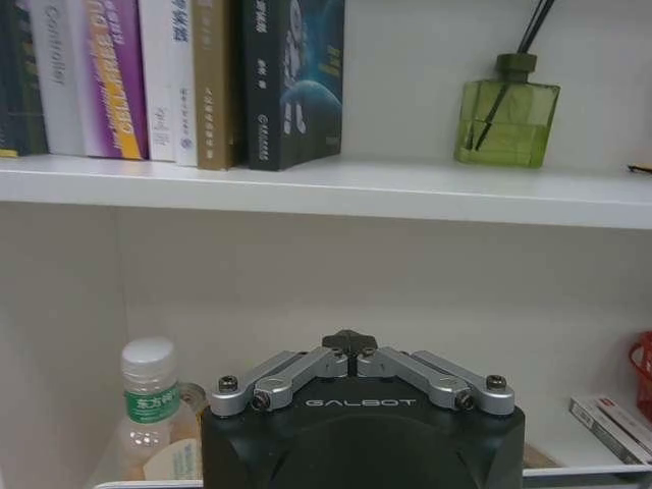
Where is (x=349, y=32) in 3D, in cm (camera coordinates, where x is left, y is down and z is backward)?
(-2.0, -19.7, -35.9)

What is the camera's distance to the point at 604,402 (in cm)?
46.6

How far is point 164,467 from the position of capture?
27.6 centimetres

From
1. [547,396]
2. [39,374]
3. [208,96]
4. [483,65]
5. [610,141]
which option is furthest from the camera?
[547,396]

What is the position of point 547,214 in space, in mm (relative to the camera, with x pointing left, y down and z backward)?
(-123, -20, -224)

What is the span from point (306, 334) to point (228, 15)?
1.043 feet

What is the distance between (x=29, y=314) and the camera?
0.895 feet

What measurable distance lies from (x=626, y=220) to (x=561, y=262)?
0.218 meters

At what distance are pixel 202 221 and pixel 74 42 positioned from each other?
18.9 centimetres

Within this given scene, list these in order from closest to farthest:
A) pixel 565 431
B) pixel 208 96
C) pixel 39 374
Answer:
pixel 208 96 < pixel 39 374 < pixel 565 431

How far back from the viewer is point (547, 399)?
0.482 metres

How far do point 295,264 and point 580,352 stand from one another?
35.3cm

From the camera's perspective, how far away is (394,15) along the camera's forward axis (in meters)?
0.359

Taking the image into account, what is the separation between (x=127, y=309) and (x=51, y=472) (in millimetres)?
164

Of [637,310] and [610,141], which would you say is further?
[637,310]

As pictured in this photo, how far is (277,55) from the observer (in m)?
0.232

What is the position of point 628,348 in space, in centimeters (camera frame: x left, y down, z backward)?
(-35.7, 11.7, -47.3)

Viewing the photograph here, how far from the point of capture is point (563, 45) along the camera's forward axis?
37.1 centimetres

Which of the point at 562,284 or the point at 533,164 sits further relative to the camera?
the point at 562,284

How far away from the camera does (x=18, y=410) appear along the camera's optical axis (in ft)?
0.871

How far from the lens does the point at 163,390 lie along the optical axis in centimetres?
27.1

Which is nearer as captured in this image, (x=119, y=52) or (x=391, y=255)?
(x=119, y=52)

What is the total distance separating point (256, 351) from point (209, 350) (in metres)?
0.051
